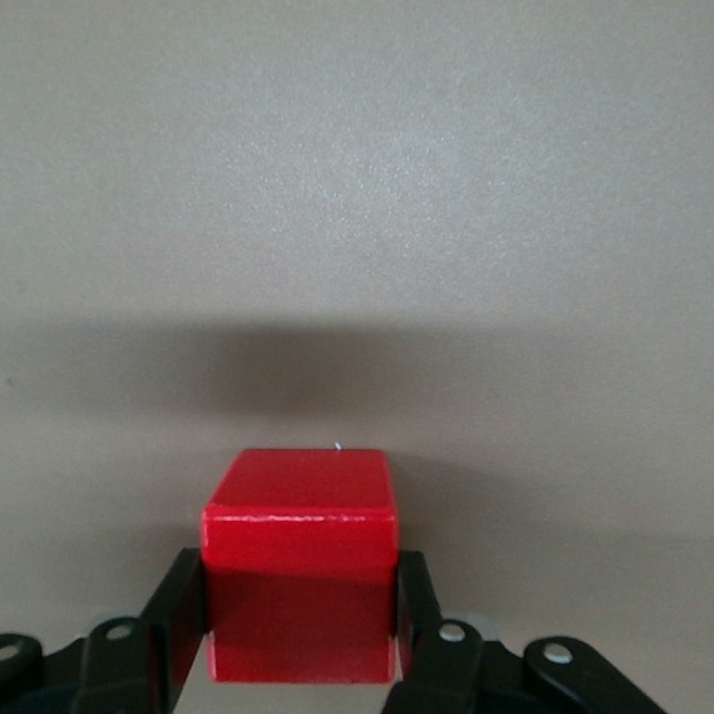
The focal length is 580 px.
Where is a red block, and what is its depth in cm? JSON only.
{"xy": [299, 524], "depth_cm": 14.1}
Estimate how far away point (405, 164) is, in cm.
16.6
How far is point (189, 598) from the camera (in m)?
0.137
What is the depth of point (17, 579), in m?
0.192
